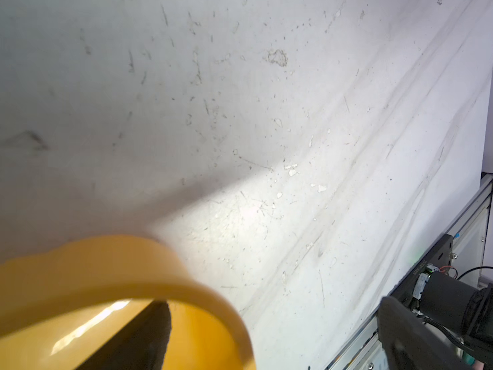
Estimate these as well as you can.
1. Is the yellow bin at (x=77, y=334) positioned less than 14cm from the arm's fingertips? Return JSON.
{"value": true}
